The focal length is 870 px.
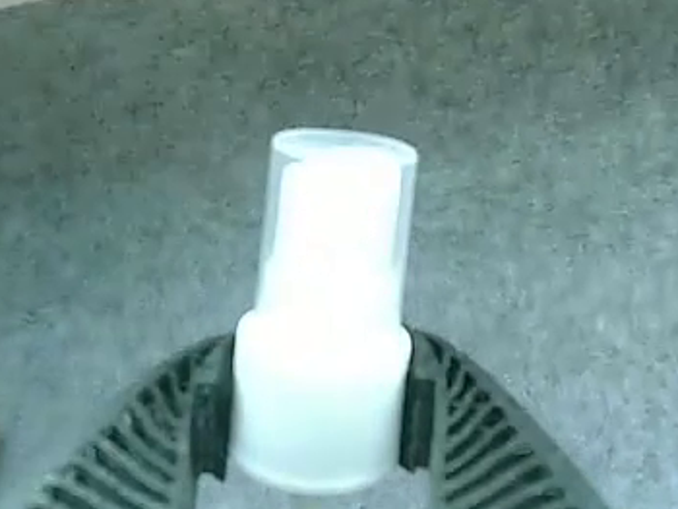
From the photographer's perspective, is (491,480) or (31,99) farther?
(31,99)

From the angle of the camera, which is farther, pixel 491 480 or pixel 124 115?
pixel 124 115

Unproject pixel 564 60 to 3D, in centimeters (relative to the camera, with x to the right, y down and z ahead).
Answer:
(9.5, -8.1, 35.9)

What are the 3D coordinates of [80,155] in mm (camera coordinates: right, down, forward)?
(-116, -44, 392)

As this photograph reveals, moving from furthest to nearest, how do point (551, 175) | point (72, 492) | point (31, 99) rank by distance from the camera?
1. point (31, 99)
2. point (551, 175)
3. point (72, 492)

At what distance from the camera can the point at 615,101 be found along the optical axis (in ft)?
1.146

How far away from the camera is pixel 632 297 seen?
0.325m

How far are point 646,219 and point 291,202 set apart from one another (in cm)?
25.7

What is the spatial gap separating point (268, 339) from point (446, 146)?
0.260m

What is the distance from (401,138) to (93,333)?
150 mm

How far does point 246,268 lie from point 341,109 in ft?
0.262

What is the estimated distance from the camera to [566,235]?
33.7 centimetres

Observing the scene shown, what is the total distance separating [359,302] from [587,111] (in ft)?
0.885

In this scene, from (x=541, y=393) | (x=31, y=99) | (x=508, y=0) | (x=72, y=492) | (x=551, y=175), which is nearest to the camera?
(x=72, y=492)

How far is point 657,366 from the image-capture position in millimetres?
315

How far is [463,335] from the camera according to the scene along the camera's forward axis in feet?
1.091

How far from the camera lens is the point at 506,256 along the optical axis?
0.339m

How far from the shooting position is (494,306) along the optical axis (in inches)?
13.13

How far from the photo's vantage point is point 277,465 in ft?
0.368

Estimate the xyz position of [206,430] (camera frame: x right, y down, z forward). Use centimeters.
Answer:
(-1.6, 2.2, 11.0)

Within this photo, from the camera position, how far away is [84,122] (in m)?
0.397

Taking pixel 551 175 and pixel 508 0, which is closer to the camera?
pixel 551 175
